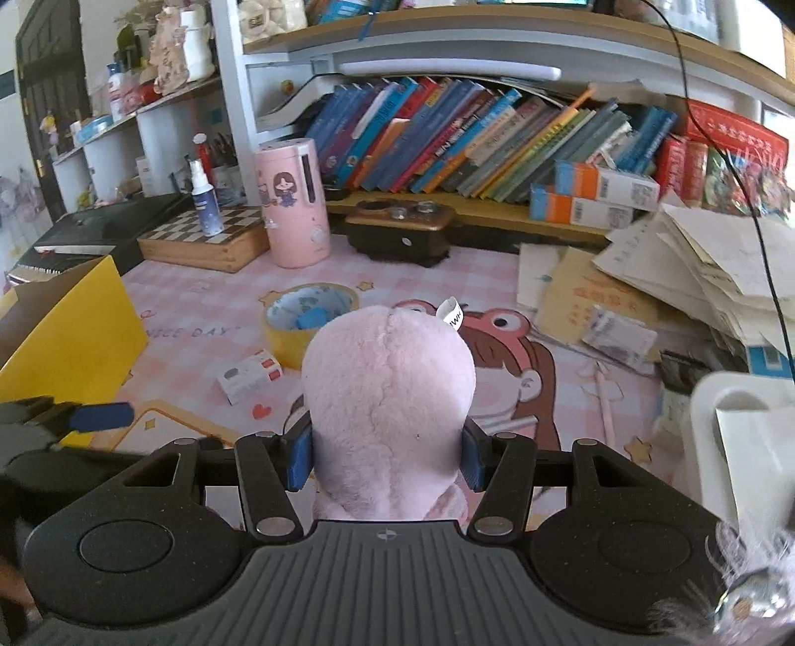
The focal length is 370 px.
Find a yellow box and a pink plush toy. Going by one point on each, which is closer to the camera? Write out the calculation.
Yellow box: pixel (73, 335), depth ≈ 25.3 cm
Pink plush toy: pixel (387, 380), depth ≈ 11.1 cm
Comparison: 11.1 < 25.3
Answer: pink plush toy
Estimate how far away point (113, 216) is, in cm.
73.6
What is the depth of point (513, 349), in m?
0.320
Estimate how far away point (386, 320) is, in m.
0.127
